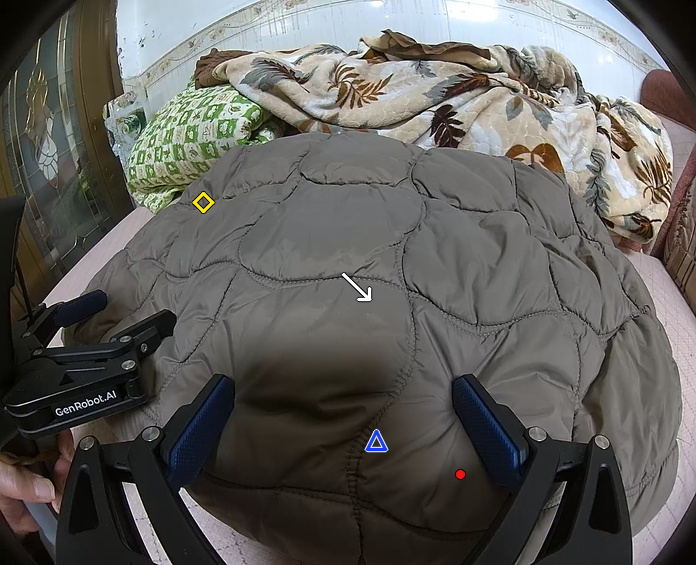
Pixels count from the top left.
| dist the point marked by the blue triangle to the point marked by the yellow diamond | 0.281 m. |
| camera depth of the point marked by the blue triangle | 0.087 m. |
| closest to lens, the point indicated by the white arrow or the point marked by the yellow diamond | The point indicated by the white arrow. |
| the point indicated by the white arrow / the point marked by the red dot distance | 0.081 m. |
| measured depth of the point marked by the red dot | 0.075 m. |
